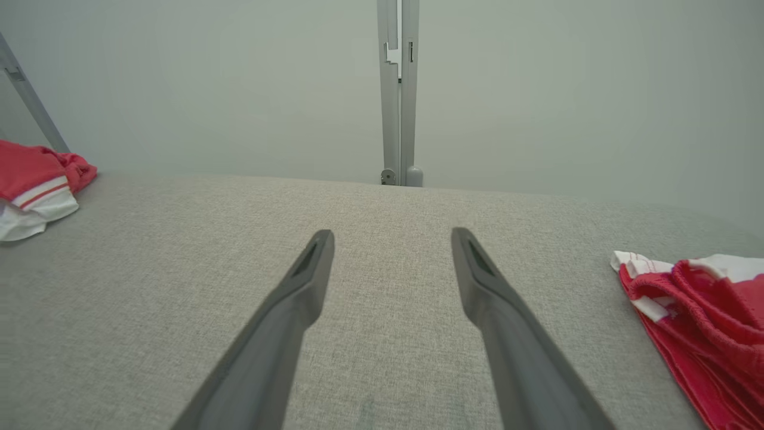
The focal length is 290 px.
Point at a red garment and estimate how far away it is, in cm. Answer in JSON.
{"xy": [706, 338], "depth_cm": 16.6}
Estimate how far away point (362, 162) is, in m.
0.68
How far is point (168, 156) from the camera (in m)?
0.74
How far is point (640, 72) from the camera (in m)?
0.47
